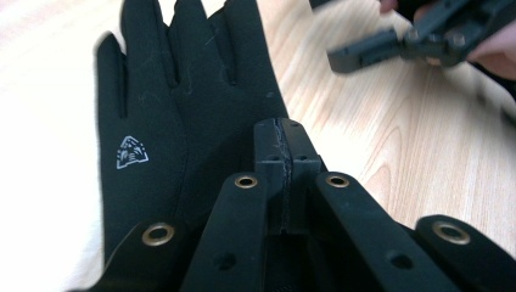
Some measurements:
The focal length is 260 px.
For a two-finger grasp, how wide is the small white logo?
1.4 centimeters
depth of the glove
15.8 centimeters
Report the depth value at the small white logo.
13.8 centimeters
